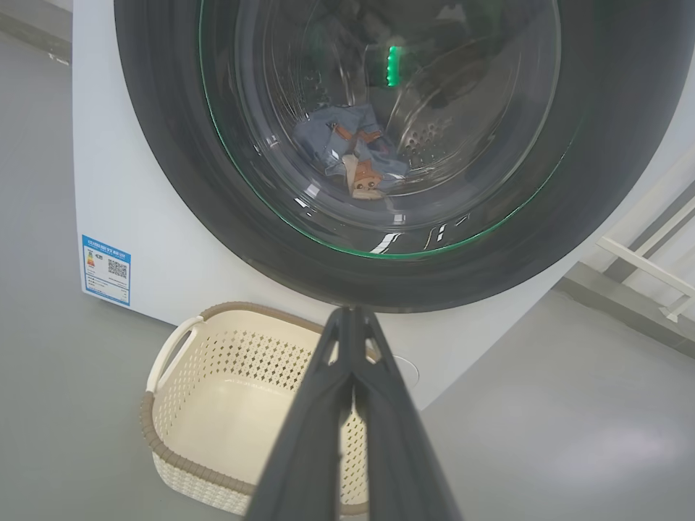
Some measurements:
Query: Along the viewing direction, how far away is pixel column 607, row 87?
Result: 28.2 cm
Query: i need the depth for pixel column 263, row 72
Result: 37.6 cm
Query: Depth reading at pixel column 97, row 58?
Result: 35.4 cm
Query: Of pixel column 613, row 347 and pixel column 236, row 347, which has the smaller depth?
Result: pixel column 236, row 347
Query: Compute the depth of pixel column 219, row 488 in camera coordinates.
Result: 32.0 cm
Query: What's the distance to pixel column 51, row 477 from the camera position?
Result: 37.6 cm
